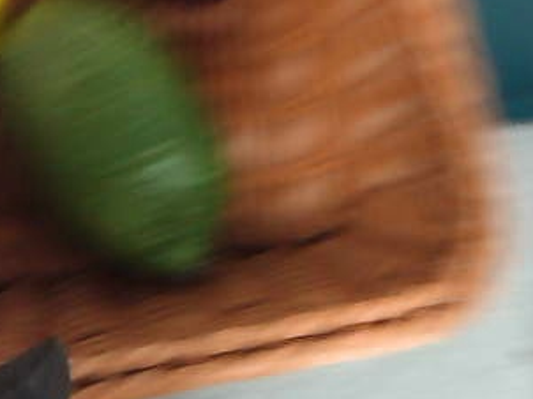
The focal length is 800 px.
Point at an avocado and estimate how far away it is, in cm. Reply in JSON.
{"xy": [113, 133], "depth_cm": 22.1}
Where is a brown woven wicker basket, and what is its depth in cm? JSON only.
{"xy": [341, 76], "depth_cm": 27.7}
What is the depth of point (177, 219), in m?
0.229
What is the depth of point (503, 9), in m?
0.330
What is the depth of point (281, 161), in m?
0.284
